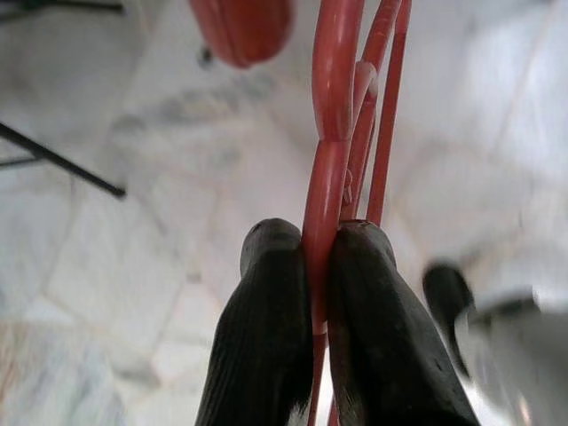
what depth is point (98, 272) at
(in centimeters) Around 80.1 centimetres
Point (114, 201) — depth (centimeters)? Around 80.1 centimetres
I need to know which of point (29, 108) and point (224, 145) is farther from the camera. Point (29, 108)
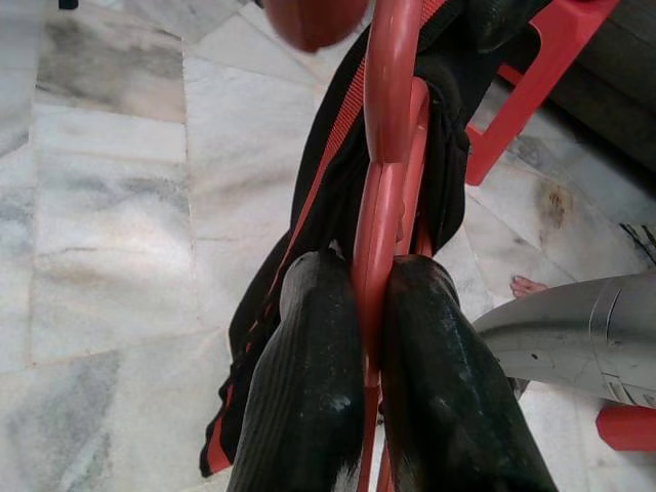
what depth is the red bar @ (388, 195) at
(in centimeters) Around 8.0 centimetres
Point (520, 99) — depth (centimeters)? Around 91.5 centimetres
I need to know which of point (245, 192) and point (367, 344) is farther from the camera. Point (245, 192)
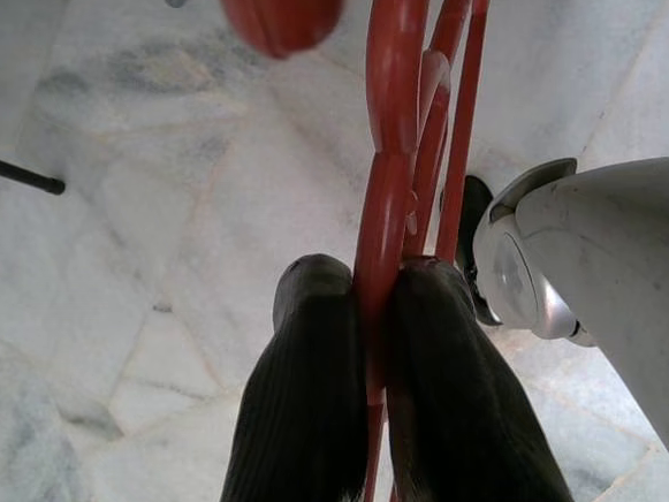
what depth is point (183, 170) at
(in centimeters) Around 67.2 centimetres
Point (184, 75) — depth (centimeters)? Around 65.1 centimetres
I need to know which of point (160, 388) and point (287, 170) is farther from the camera. Point (160, 388)
